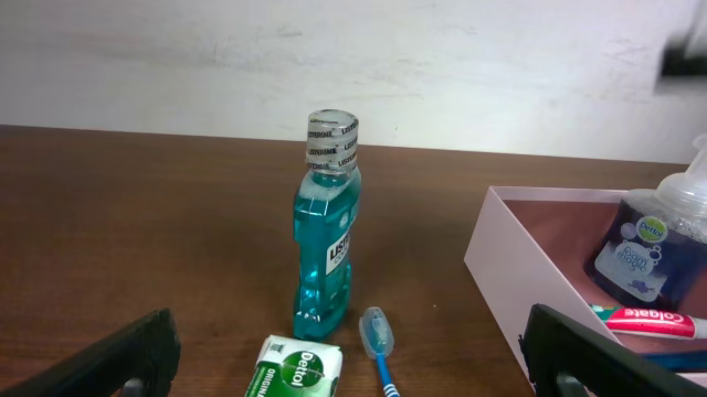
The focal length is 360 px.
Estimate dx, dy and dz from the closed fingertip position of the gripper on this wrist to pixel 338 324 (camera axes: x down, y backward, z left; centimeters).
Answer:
(7.1, -20.4, 1.3)

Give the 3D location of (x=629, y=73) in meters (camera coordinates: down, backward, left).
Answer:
(-0.214, -0.599, -0.463)

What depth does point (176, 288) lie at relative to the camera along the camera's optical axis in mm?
317

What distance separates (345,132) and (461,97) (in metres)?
0.451

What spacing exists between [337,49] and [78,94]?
41.0cm

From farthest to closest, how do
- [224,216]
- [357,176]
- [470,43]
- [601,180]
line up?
[601,180] > [470,43] > [224,216] > [357,176]

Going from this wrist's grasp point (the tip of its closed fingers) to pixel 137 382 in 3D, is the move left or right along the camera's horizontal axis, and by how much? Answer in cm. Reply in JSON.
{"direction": "left", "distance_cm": 4.8}

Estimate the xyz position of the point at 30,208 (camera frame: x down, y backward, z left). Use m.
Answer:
(0.011, -0.392, 0.358)

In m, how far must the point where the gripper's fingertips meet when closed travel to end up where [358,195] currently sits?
0.157

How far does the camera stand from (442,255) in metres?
0.392

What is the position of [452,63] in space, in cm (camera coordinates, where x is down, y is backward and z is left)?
(-21.8, -57.1, -15.6)

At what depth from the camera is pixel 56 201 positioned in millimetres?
408

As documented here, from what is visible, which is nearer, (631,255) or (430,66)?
(631,255)

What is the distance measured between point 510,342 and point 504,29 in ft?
1.539

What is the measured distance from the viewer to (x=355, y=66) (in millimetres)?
563

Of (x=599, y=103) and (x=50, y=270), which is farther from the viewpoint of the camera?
(x=599, y=103)

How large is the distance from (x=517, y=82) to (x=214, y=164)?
1.645 ft

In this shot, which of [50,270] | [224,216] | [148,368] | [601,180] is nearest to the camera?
[148,368]

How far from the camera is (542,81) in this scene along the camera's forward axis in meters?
0.595

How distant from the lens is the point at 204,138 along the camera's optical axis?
1.945 feet

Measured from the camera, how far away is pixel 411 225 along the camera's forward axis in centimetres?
43.5

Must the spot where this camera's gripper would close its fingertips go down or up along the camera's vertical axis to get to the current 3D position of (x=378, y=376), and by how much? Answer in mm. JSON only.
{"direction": "down", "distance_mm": 97}

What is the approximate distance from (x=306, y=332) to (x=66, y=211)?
322 millimetres

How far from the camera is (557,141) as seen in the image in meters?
0.656

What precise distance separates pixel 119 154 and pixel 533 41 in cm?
65.3

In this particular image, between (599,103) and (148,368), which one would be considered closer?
(148,368)

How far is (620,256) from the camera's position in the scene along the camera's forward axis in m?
0.343
